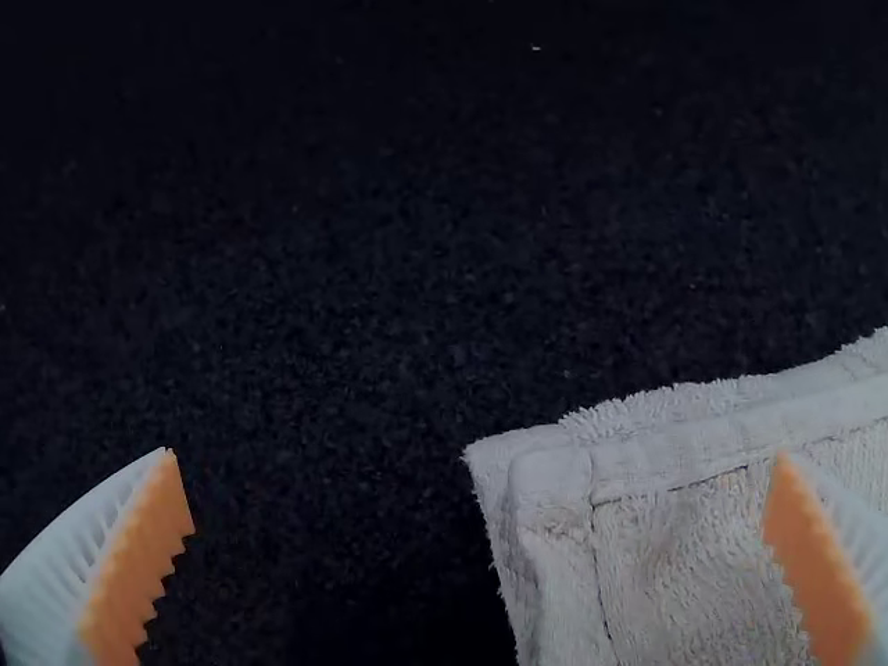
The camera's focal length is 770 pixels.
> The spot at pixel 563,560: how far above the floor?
0.020 m
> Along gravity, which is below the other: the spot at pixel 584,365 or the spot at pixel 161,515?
The spot at pixel 584,365
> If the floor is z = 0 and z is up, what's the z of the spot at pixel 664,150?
0.000 m
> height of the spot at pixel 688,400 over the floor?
0.017 m
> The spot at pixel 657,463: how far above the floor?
0.020 m
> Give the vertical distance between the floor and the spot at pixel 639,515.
0.019 m
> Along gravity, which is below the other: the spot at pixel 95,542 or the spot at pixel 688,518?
The spot at pixel 688,518
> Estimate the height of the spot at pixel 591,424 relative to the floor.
0.018 m
